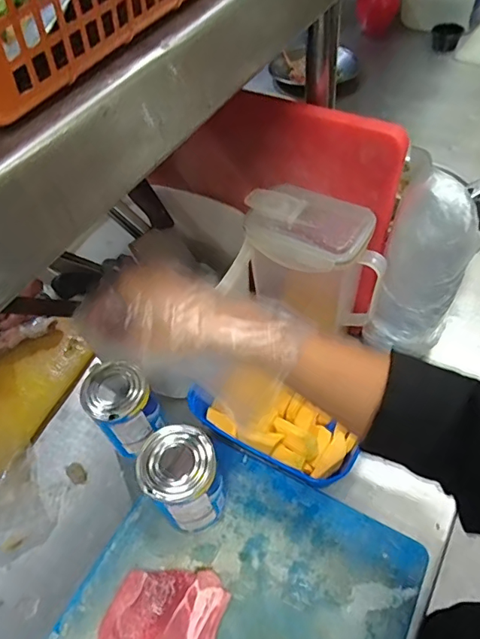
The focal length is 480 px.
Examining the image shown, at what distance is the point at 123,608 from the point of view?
45.2 cm

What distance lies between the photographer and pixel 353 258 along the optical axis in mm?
468

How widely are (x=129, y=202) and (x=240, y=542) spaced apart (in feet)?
1.390

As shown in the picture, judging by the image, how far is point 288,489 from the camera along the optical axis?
1.728 feet

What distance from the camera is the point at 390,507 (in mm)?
519

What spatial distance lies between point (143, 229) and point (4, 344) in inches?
10.27

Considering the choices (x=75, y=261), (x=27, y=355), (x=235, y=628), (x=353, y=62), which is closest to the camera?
(x=235, y=628)

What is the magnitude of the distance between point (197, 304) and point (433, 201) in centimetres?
26.6

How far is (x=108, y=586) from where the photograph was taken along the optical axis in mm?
484

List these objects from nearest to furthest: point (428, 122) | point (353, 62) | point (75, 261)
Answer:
point (75, 261) < point (428, 122) < point (353, 62)

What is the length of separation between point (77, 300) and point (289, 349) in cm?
26.0

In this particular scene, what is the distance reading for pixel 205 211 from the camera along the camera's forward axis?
2.003 ft

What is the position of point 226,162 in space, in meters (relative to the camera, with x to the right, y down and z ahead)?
(-0.017, -0.189, 0.572)

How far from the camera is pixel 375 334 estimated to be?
0.589 meters

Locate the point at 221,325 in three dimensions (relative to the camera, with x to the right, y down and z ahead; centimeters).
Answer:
(-1.2, 0.4, 31.4)

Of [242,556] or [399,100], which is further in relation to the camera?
[399,100]

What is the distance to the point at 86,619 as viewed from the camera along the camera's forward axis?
0.468 metres

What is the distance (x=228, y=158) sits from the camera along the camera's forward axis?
1.856 feet

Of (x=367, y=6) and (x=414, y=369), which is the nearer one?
(x=414, y=369)

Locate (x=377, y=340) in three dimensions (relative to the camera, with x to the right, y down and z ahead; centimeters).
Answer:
(17.2, 2.7, 59.5)

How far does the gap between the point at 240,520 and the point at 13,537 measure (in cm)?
26.2

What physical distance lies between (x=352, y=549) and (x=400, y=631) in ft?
0.253

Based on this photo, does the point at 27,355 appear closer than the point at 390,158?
No
